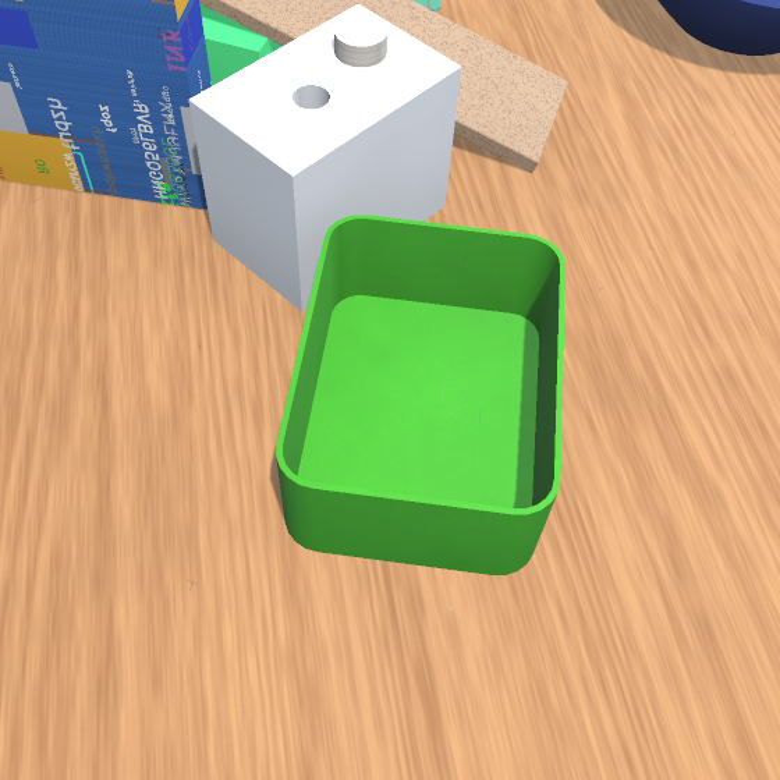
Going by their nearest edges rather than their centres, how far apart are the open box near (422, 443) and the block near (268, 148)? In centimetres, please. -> Around 0.6 centimetres.
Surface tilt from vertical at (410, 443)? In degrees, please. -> Around 90 degrees.
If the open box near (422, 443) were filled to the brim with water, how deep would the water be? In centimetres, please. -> Around 4.3 centimetres.
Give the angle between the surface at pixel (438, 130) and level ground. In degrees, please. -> Around 90 degrees.
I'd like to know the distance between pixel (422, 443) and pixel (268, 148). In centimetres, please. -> Around 11.6 centimetres.
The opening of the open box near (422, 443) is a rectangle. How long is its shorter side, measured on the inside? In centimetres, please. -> Around 8.3 centimetres.
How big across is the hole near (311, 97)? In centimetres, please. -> Around 1.4 centimetres.
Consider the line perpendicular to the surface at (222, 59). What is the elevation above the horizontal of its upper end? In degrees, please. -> Around 0 degrees.
